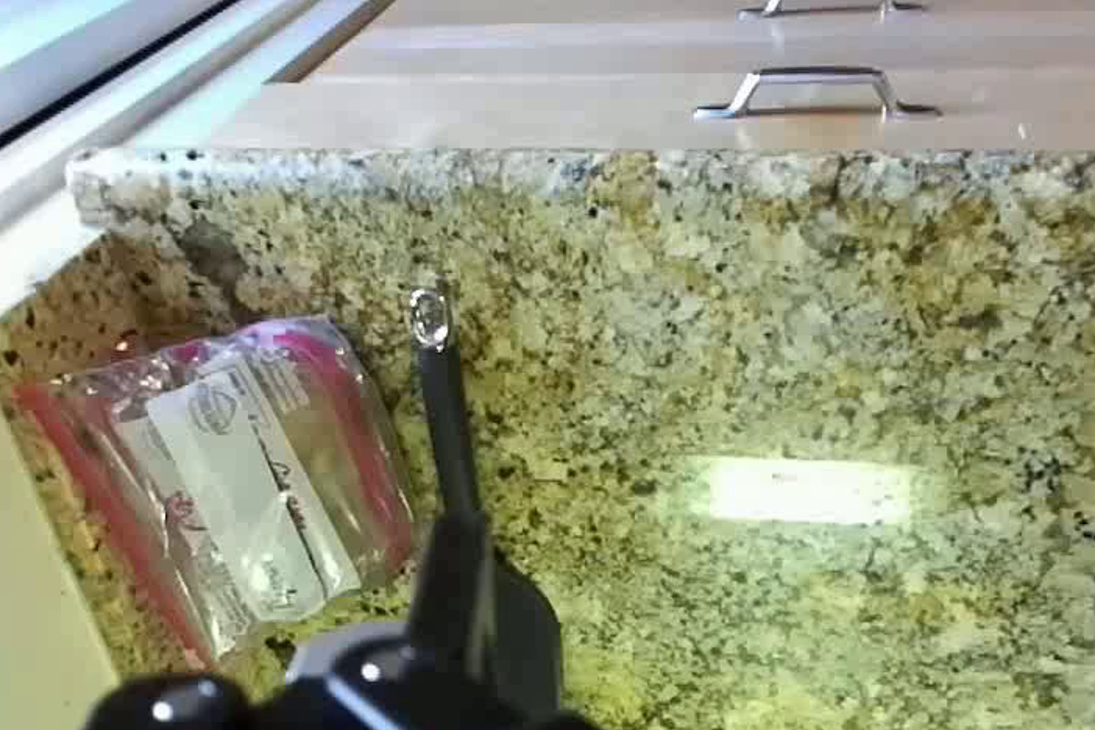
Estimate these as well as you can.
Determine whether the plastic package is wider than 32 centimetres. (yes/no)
no
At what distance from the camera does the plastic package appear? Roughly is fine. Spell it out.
fifty-eight centimetres
